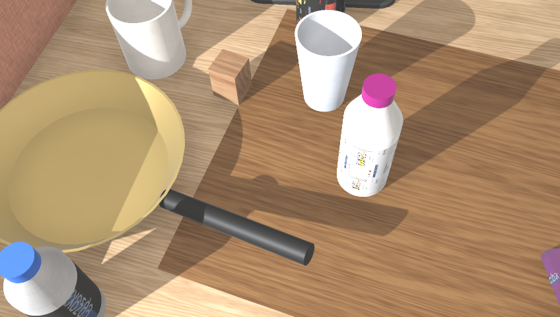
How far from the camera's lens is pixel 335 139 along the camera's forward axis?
2.075 feet

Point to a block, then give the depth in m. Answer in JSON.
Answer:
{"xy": [230, 76], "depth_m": 0.623}

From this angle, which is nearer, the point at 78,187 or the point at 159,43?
the point at 78,187

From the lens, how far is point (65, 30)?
2.447 ft

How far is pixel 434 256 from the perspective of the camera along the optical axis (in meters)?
0.550

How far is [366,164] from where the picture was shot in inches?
20.93

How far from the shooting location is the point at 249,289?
1.761 ft

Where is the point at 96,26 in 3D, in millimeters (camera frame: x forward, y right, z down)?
(749, -262, -189)

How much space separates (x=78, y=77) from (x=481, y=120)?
496mm

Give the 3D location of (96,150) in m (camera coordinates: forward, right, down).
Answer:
(0.630, -0.220, -0.010)

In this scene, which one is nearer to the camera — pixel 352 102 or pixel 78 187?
pixel 352 102

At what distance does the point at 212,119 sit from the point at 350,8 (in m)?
0.268

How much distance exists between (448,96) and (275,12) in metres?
0.270

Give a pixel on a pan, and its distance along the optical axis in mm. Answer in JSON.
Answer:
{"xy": [103, 166], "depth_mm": 617}

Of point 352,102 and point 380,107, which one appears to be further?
point 352,102

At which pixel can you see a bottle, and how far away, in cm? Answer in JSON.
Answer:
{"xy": [48, 283], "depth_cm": 43.2}

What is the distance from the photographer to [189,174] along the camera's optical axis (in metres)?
0.613

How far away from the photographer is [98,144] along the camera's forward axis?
0.634 meters

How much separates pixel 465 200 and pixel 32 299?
0.443 meters

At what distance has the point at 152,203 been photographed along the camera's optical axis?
58.9 centimetres
